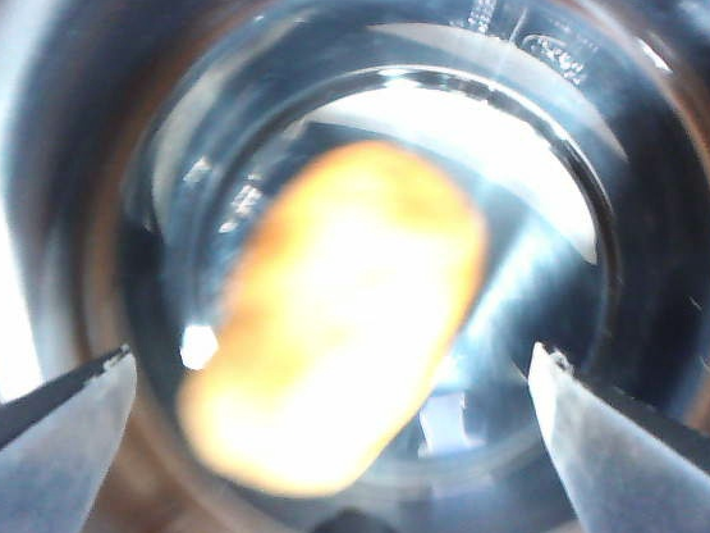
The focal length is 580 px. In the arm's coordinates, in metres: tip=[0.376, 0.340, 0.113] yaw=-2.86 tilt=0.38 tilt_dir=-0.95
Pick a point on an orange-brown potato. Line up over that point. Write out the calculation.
Orange-brown potato: at (342, 311)
Where the gripper would land: (358, 342)
Error right in the image ≈ -0.005 m
Error up in the image ≈ 0.009 m
Image right, in the arm's axes = (cos(yaw), sin(yaw)) = (cos(-2.86), sin(-2.86)) = (-0.961, -0.278)
Image up, in the arm's axes = (-sin(yaw), cos(yaw)) = (0.278, -0.961)
Move = error right * image right + error up * image up = -0.005 * (-0.961, -0.278) + 0.009 * (0.278, -0.961) = (0.007, -0.007) m
New position = tip + move = (0.376, 0.340) + (0.007, -0.007) = (0.383, 0.333) m
Distance to move = sqrt(0.007^2 + (-0.007)^2) = 0.010 m
Lined up before the move (within 0.02 m)? 0.010 < 0.02, so yes
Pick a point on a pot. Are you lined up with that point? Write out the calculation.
Pot: at (55, 139)
Where the gripper would land: (358, 342)
Error right in the image ≈ -0.082 m
Error up in the image ≈ 0.055 m
Image right, in the arm's axes = (cos(yaw), sin(yaw)) = (cos(-2.86), sin(-2.86)) = (-0.961, -0.278)
Image up, in the arm's axes = (-sin(yaw), cos(yaw)) = (0.278, -0.961)
Move = error right * image right + error up * image up = -0.082 * (-0.961, -0.278) + 0.055 * (0.278, -0.961) = (0.094, -0.030) m
New position = tip + move = (0.376, 0.340) + (0.094, -0.030) = (0.470, 0.310) m
Distance to move = sqrt(0.094^2 + (-0.030)^2) = 0.099 m
Lined up (within 0.02 m)? 0.099 >= 0.02, so no
